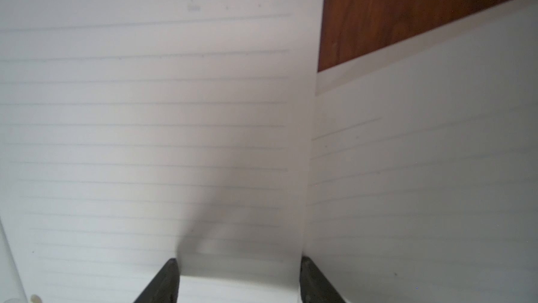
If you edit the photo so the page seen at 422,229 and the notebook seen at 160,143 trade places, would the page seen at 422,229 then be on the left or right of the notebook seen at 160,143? left
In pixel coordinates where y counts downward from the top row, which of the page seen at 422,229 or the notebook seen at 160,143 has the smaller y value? the notebook
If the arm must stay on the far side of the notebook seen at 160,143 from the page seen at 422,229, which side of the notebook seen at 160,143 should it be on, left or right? left
